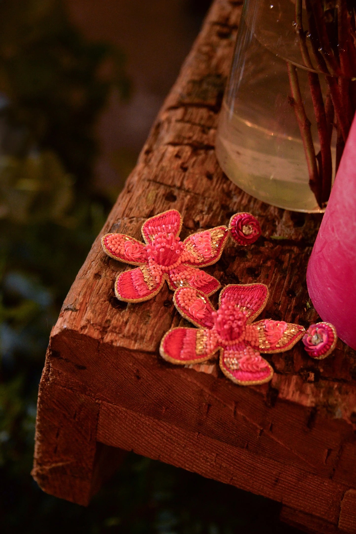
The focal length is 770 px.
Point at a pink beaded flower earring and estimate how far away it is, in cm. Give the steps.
Pixel: (238, 333)
Endpoints: (169, 330), (335, 343)
Span in pixels = √((335 − 169)² + (343 − 330)²) = 167 px
Real span ≈ 7.7 cm
Distance from the camera = focal length × real span / span in pixels = 770 × 7.7 / 167 = 35.5 cm
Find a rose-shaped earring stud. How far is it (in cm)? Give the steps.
Pixel: (320, 340)
Endpoints: (312, 357), (328, 322)
Span in pixels = √((328 − 312)² + (357 − 322)²) = 38 px
Real span ≈ 1.7 cm
Distance from the camera = focal length × real span / span in pixels = 770 × 1.7 / 38 = 34.4 cm
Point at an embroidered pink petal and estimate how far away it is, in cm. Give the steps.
Pixel: (186, 346)
Endpoints: (160, 346), (217, 347)
Span in pixels = √((217 − 160)² + (347 − 346)²) = 57 px
Real span ≈ 2.6 cm
Distance from the camera = focal length × real span / span in pixels = 770 × 2.6 / 57 = 35.1 cm
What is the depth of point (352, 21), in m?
0.36
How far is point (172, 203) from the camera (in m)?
0.42
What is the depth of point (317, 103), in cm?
37.3
